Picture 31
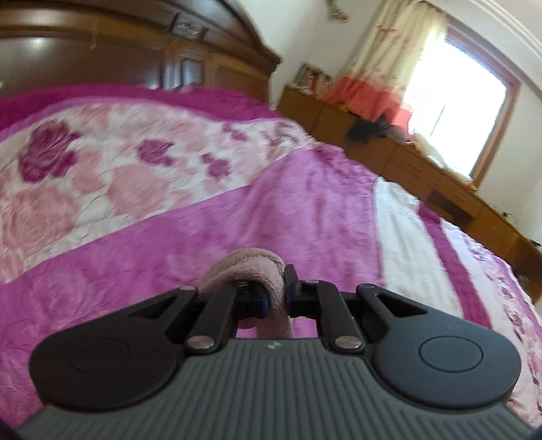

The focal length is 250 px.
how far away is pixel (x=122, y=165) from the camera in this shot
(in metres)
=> 0.372m
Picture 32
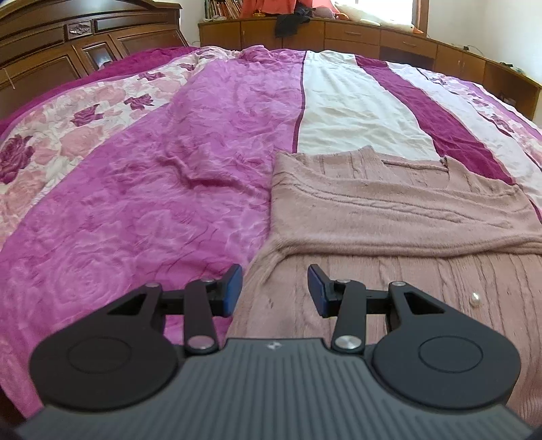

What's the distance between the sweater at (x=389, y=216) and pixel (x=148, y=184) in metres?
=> 0.333m
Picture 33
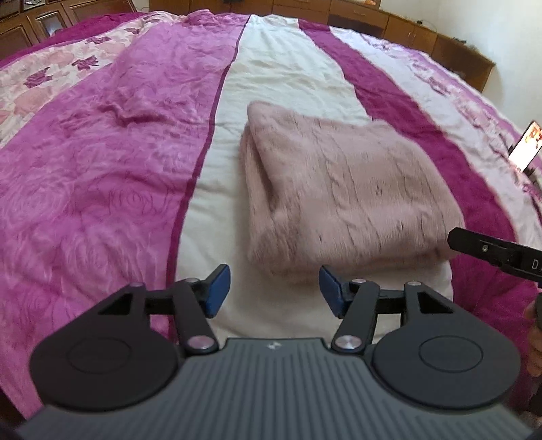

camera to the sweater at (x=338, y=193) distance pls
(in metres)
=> 0.217m
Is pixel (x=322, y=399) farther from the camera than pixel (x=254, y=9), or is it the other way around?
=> pixel (x=254, y=9)
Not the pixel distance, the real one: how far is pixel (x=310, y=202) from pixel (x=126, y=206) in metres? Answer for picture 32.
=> 0.242m
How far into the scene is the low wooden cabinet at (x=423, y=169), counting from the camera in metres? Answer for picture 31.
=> 2.080m
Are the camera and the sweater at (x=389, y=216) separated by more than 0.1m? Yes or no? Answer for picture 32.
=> yes
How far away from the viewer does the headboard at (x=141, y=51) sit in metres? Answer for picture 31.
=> 0.597m
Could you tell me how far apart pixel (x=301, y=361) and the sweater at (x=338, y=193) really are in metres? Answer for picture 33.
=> 0.179m
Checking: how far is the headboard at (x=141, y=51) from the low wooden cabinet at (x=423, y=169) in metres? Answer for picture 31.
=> 2.358m
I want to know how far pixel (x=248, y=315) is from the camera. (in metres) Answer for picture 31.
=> 0.094m
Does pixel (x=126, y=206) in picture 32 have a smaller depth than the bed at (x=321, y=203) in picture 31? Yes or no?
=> yes
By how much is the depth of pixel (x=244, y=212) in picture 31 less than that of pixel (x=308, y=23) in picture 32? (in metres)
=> 1.332m
